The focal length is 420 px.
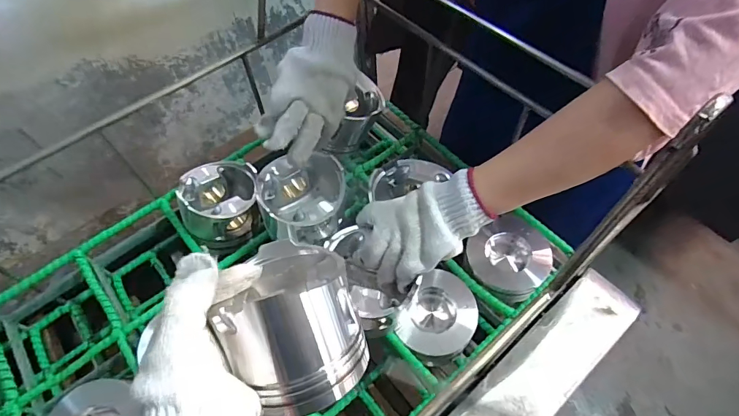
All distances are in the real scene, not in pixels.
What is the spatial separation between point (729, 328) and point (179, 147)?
1.761 metres

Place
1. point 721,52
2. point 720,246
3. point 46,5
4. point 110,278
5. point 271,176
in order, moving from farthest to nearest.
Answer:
point 720,246
point 46,5
point 110,278
point 271,176
point 721,52

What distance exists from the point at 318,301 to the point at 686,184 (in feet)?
4.541

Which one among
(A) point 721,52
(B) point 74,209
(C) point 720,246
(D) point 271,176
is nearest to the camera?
(A) point 721,52

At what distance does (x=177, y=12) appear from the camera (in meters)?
1.042

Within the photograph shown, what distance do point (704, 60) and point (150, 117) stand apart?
3.964 ft

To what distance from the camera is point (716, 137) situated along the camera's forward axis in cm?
112.3

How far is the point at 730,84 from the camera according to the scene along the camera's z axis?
325 mm

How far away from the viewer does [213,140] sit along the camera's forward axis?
1.370m

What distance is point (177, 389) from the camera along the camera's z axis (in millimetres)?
250

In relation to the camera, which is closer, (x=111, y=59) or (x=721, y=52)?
(x=721, y=52)

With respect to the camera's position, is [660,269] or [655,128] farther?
[660,269]

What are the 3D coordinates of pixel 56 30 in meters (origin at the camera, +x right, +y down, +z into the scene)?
(-0.661, -0.376, 0.880)

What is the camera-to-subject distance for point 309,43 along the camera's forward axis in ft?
1.667

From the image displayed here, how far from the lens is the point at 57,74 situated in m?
0.923

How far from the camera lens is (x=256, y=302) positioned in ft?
0.985

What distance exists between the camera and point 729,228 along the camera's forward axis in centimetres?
125.3

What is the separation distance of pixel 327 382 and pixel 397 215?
0.196m

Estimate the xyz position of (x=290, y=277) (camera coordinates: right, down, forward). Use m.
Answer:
(-0.071, 0.063, 0.379)

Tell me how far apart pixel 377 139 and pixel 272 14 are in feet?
2.052

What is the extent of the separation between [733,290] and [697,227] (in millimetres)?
214

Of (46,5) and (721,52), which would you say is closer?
(721,52)

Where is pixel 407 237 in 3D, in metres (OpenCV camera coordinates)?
(0.040, 0.032, 0.446)
